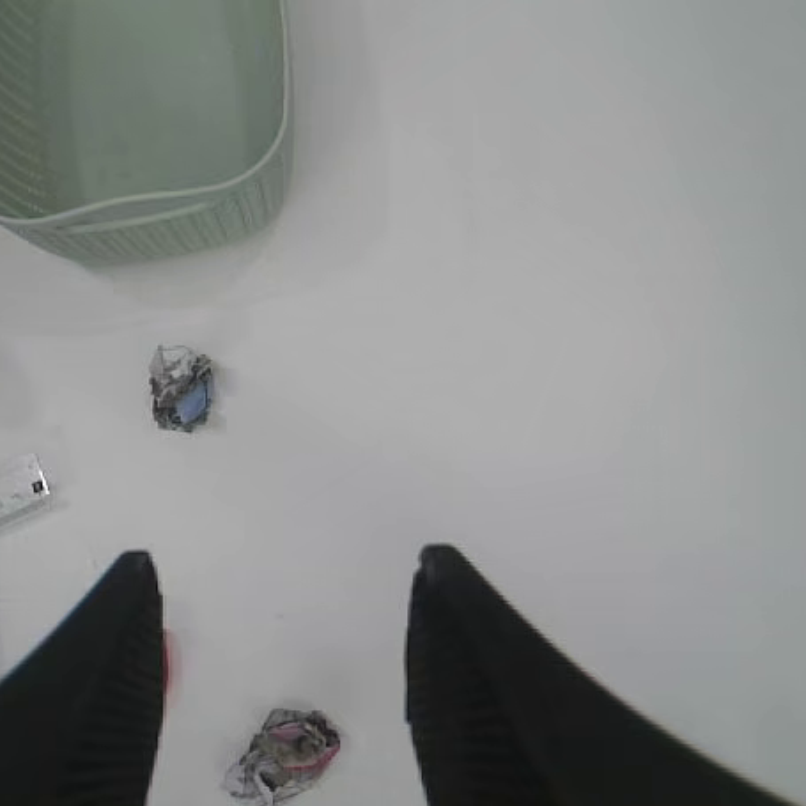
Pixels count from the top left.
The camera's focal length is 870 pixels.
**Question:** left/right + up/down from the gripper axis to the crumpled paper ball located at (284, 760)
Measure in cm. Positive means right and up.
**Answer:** (0.5, -22.7)

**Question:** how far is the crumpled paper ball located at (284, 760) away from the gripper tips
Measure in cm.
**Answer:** 28.7

